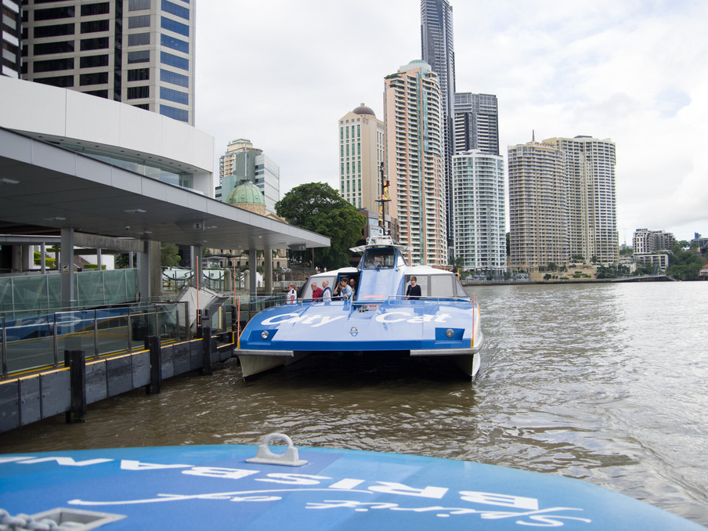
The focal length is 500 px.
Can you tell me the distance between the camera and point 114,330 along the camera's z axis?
10.7 metres

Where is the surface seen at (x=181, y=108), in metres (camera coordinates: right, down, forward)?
(-17.63, -16.05, 51.04)

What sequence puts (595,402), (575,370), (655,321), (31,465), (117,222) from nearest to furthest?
(31,465) < (595,402) < (575,370) < (117,222) < (655,321)

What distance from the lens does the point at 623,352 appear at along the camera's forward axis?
56.2ft

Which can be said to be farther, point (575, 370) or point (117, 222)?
point (117, 222)

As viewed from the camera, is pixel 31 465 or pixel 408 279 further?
pixel 408 279

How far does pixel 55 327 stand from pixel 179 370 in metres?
3.87

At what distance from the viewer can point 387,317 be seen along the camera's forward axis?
38.6ft

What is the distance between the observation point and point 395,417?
29.5 ft

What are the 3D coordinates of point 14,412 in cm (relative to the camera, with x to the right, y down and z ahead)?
(-534, 231, 791)

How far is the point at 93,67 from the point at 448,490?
6075 cm

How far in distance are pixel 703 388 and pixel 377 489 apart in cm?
1105

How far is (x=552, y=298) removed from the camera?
57.0 meters

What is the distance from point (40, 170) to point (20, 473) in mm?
7952

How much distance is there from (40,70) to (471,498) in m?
65.0

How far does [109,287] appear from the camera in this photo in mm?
22783

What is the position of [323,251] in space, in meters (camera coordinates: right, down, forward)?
(-3.54, -1.66, 57.12)

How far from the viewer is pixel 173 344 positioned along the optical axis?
12652 millimetres

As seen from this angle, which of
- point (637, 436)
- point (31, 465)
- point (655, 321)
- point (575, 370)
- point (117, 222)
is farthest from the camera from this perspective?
point (655, 321)

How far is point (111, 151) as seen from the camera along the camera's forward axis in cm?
3194

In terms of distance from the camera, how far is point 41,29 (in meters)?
53.7

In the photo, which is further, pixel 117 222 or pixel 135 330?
pixel 117 222

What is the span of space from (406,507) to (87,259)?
6189cm
